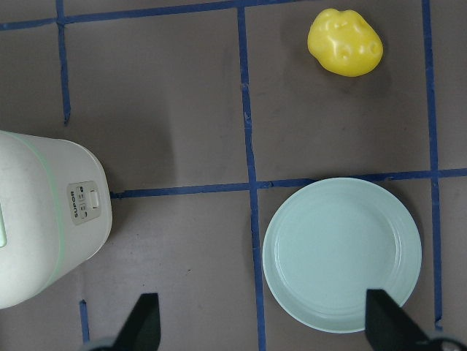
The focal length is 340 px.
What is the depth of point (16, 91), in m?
0.469
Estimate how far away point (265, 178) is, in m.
0.459
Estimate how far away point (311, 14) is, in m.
0.444
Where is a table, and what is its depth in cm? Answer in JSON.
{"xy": [336, 124], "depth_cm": 45.0}
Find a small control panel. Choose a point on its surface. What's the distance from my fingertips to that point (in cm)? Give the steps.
Where the fingertips would meet: pixel (259, 298), depth ≈ 16.0 cm
Small control panel: pixel (82, 203), depth ≈ 36.2 cm
Ahead = object depth − fingertip depth = 36.2 − 16.0 = 20.2 cm
Right of the fingertips ≈ -17.4 cm
Down from the fingertips ≈ -2.8 cm
Total distance = √(ahead² + right² + down²) = √(20.2² + (-17.4)² + (-2.8)²) = 26.8 cm
